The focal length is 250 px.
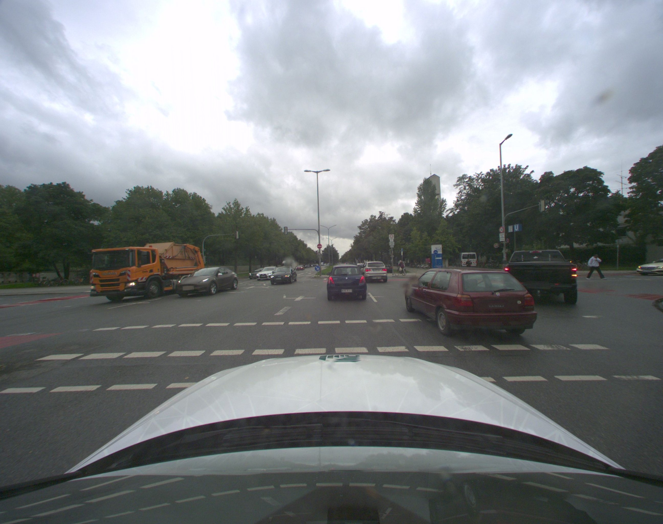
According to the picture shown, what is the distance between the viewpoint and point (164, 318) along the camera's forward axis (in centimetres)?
762

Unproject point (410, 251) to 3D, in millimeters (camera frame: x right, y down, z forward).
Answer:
(15121, -1858, 50093)

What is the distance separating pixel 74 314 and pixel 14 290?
32.7m

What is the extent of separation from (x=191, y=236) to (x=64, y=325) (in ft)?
115

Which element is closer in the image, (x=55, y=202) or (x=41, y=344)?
(x=41, y=344)

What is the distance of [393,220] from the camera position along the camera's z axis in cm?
4849

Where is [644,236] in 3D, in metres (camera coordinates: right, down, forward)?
(38.17, -2.91, 30.72)

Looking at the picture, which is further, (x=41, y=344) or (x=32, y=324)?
(x=32, y=324)

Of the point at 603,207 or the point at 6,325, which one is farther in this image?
the point at 603,207

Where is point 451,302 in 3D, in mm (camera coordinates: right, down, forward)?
(2244, 812, 4836)

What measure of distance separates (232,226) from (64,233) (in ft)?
65.0

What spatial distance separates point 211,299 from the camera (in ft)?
39.3

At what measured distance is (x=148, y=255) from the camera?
44.2ft

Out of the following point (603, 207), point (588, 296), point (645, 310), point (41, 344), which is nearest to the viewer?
point (41, 344)

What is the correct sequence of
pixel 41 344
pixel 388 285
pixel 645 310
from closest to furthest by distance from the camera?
pixel 41 344
pixel 645 310
pixel 388 285

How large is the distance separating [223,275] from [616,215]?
42.0 m

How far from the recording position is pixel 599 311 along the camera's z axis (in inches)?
291

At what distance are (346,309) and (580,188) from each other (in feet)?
119

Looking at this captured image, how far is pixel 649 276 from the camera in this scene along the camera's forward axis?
56.2 ft

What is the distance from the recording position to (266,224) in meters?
53.6

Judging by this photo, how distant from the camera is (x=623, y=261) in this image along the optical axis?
1190 inches

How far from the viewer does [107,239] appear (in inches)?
1299

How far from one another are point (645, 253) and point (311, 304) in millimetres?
44203
